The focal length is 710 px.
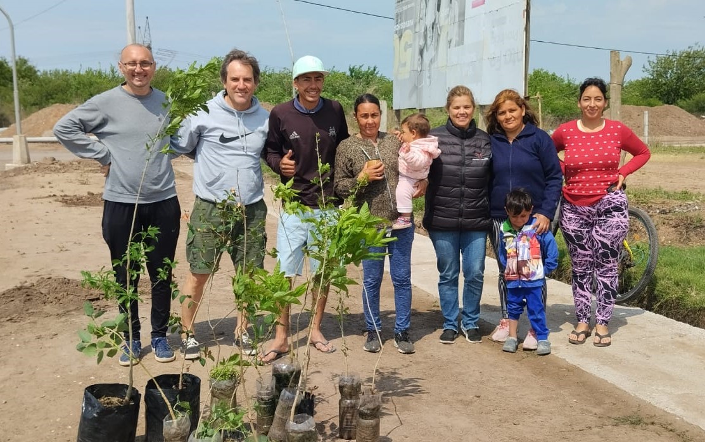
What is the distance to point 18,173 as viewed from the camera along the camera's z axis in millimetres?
19844

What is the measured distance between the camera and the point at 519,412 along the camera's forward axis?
13.5 ft

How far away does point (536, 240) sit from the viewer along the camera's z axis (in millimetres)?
5098

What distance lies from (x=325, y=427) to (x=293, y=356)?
0.46 metres

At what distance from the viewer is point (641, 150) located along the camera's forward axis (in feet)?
17.9

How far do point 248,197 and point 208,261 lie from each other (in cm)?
52

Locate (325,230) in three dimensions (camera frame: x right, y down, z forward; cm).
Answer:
(-13, 4, 348)

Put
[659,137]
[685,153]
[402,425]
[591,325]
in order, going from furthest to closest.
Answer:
[659,137] → [685,153] → [591,325] → [402,425]

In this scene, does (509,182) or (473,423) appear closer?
(473,423)

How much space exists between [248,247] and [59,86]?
63.9 meters

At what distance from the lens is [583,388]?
4496 millimetres

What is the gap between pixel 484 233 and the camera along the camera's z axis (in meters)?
5.28

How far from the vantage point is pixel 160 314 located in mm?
4875

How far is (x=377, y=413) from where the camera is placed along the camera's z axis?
3.58 m

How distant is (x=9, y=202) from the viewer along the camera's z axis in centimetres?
1359

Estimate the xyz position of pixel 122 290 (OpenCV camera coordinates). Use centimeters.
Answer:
(-114, 35, 352)

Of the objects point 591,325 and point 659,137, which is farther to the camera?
point 659,137

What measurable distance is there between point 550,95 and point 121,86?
49.5m

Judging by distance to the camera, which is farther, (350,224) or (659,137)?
(659,137)

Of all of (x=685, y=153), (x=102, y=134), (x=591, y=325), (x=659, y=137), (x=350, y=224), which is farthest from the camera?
(x=659, y=137)

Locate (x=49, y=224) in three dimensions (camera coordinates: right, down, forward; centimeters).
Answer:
(-470, 5, 1107)

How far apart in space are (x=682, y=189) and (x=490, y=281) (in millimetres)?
8188

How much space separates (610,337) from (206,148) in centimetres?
332
